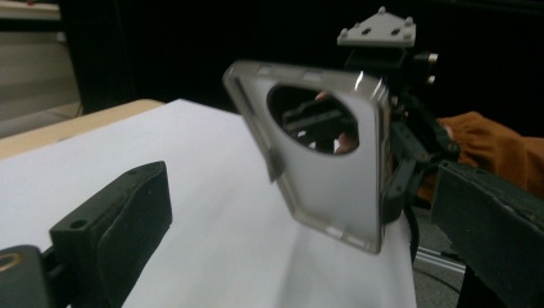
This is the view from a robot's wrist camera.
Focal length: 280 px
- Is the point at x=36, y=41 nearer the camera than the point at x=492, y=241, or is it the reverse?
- The point at x=492, y=241 is closest.
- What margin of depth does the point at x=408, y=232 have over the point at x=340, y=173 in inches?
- Estimated 6.8 inches.
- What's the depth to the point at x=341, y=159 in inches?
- Estimated at 5.9 inches.
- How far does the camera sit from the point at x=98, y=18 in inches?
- Roughly 47.3 inches from the viewpoint.
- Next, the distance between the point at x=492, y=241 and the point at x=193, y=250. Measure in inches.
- About 9.9 inches apart.
